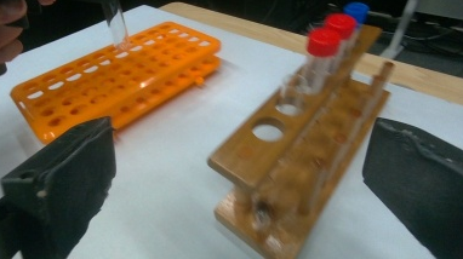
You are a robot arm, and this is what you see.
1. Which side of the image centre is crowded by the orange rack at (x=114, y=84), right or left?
left
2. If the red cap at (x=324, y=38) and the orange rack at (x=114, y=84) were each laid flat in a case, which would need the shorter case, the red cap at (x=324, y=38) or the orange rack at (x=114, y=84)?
the red cap
